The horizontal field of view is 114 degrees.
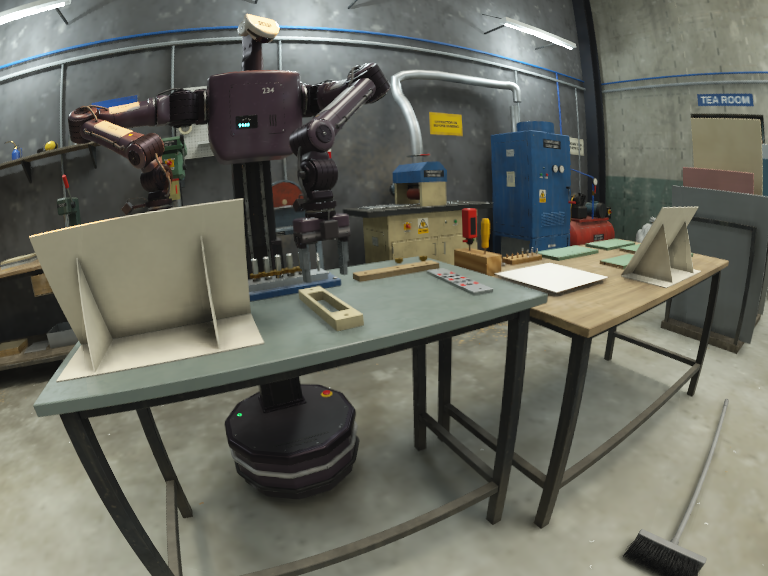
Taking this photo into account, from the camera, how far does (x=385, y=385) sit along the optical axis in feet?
6.916

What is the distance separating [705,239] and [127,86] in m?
4.644

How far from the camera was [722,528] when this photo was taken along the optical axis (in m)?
0.790

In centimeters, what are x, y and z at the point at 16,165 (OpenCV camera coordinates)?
(-308.6, -102.9, 206.8)

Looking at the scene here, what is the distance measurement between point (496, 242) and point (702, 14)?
14.096 ft

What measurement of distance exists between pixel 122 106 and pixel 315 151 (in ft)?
2.147

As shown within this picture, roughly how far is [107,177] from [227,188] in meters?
1.071

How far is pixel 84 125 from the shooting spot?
73.8 centimetres

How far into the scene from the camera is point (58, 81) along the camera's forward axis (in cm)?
207.4

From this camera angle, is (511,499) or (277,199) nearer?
(511,499)

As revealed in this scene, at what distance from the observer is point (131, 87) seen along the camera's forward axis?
2413 millimetres

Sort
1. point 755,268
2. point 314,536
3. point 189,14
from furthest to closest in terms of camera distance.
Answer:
point 189,14 → point 755,268 → point 314,536

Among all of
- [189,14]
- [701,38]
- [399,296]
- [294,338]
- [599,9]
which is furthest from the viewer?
[599,9]

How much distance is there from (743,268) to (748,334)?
1.597 ft

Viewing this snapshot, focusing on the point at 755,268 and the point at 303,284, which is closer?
the point at 303,284

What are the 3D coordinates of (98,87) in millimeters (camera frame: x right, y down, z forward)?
(-2367, -1662, 2273)

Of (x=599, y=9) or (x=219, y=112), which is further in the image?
(x=599, y=9)

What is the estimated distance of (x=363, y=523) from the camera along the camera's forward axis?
1162 millimetres

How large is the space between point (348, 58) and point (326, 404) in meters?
3.131

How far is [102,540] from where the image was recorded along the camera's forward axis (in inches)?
36.75

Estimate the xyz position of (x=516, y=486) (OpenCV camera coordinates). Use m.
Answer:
(0.502, 0.753, 1.271)

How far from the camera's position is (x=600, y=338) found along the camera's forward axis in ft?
8.061

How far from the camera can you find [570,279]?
115.9 cm
